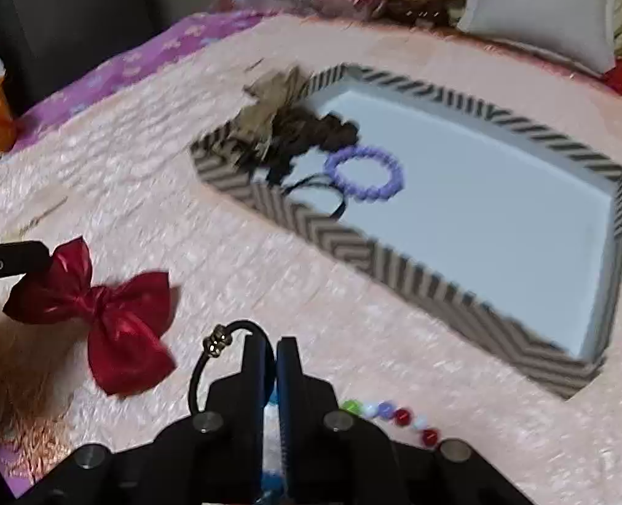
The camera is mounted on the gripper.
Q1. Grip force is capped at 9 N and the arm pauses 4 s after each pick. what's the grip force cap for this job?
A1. 9 N

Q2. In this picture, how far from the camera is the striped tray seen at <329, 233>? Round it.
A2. 23 centimetres

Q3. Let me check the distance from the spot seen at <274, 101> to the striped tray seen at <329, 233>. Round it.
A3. 16 centimetres

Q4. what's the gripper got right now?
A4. It seems to have a black hair tie with gold-coloured beads at its jaws.

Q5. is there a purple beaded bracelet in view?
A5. Yes, there is.

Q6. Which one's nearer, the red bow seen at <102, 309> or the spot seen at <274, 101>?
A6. The red bow

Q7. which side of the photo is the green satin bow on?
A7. The satin bow is dark red, not green, and it's on the left side.

